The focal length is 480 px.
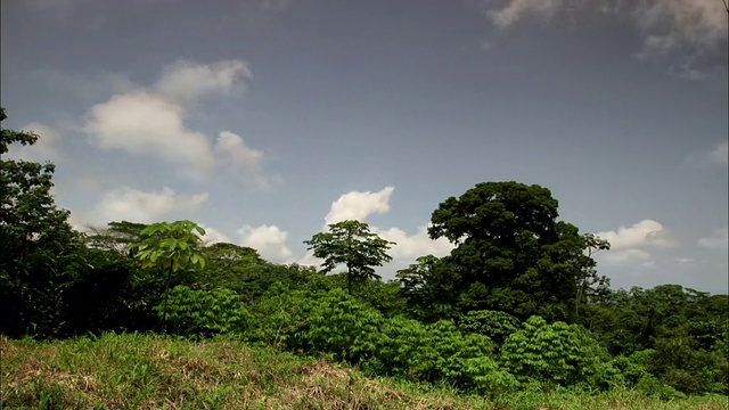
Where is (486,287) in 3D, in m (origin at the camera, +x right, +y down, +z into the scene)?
(4.56, 3.08, 18.00)

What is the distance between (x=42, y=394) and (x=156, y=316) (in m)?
4.12

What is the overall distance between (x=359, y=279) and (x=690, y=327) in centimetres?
1688

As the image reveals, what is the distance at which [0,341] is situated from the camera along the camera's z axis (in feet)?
17.2

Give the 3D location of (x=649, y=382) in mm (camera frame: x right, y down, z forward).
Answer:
(9012, 5594, 15250)

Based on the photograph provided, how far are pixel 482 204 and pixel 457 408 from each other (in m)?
14.6

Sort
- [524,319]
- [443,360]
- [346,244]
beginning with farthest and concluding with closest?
[524,319] > [346,244] > [443,360]

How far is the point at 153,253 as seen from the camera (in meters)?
6.56

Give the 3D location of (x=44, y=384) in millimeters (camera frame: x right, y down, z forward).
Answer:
(-2792, 1567, 4219)

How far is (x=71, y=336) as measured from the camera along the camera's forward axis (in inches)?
259

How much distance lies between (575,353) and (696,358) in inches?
339

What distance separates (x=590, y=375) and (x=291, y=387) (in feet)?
36.5

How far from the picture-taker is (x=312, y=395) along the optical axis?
5254mm

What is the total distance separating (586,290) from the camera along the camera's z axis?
88.0ft

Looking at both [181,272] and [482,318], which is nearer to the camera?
[181,272]

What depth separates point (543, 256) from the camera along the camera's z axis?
18.1 meters

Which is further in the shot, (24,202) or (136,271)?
(24,202)

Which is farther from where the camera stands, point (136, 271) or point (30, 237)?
point (30, 237)

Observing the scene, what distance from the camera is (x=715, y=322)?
2177 centimetres

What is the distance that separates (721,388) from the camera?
56.7 feet

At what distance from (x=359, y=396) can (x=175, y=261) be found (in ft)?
10.8

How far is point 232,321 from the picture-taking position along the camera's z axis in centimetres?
844

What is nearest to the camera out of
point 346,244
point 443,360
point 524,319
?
point 443,360
